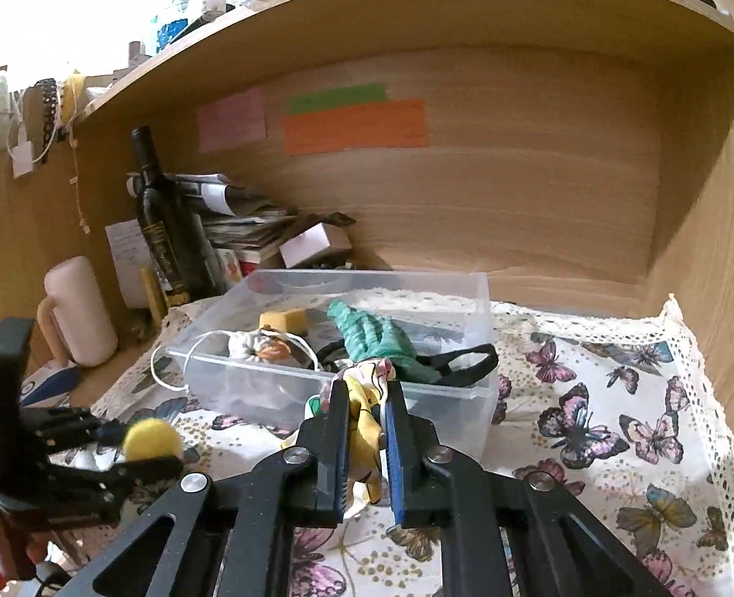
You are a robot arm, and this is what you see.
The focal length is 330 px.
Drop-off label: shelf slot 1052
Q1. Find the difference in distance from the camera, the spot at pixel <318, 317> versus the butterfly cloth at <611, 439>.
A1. By about 20.7 cm.

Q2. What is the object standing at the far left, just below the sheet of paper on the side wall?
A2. It is a pale pink mug or jug with a handle.

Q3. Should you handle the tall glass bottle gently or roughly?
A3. Gently

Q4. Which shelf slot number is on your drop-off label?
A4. Slot 1052

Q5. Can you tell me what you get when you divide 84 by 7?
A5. It's 12

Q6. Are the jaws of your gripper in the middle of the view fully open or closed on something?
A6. Closed

